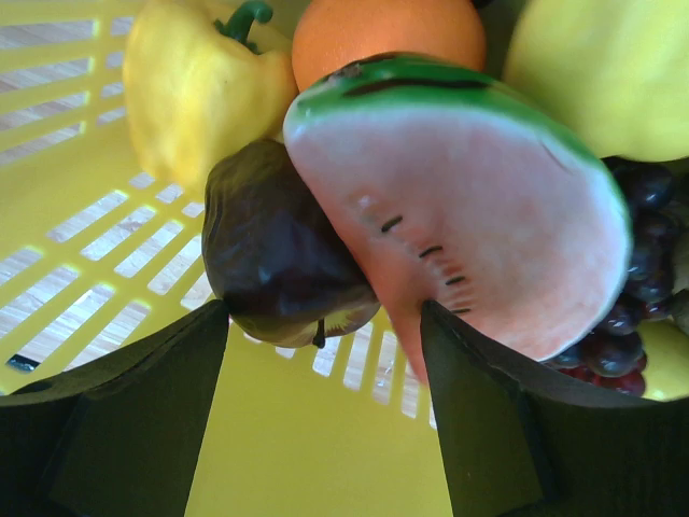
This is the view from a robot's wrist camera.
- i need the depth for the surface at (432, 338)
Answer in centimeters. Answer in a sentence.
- The camera sees the surface at (432, 338) at a depth of 12.8 centimeters.
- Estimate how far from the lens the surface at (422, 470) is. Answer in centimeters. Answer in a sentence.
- The surface at (422, 470) sits 17.2 centimeters from the camera.
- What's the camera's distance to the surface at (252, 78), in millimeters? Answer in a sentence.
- Along the camera's viewing axis, the surface at (252, 78) is 159 millimeters out.
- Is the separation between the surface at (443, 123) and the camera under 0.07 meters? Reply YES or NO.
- NO.
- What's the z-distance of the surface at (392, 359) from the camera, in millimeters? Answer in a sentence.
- The distance between the lens and the surface at (392, 359) is 203 millimeters.
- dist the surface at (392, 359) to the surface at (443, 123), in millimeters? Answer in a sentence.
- Measured in 3D, the distance from the surface at (392, 359) to the surface at (443, 123) is 128 millimeters.
